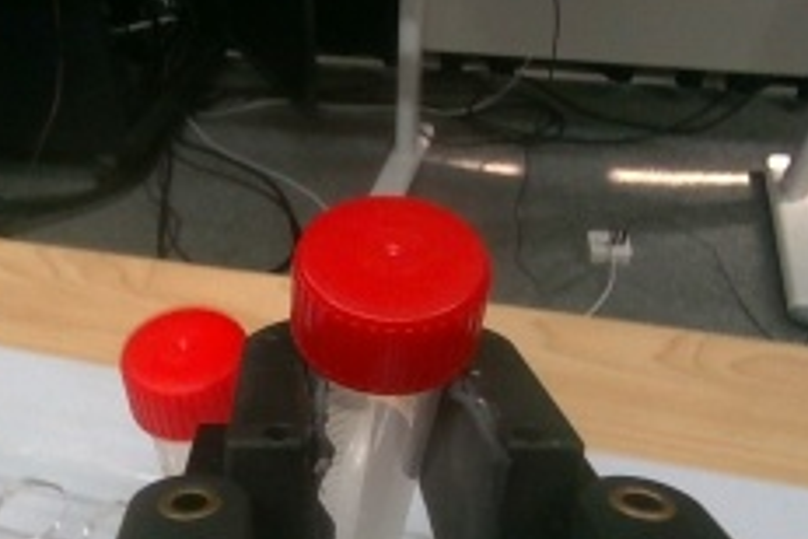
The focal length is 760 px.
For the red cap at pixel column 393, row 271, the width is 0.6 inches.
